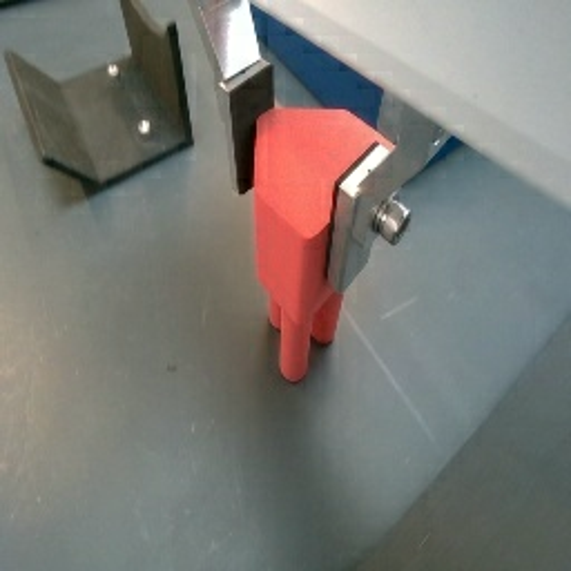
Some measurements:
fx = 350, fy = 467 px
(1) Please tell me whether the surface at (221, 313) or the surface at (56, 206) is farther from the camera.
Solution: the surface at (56, 206)
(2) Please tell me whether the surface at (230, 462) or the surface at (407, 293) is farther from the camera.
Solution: the surface at (407, 293)
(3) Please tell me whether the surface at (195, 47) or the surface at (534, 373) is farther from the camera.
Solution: the surface at (195, 47)
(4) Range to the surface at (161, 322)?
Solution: approximately 21.6 centimetres
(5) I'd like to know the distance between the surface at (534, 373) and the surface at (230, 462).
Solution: approximately 17.5 centimetres
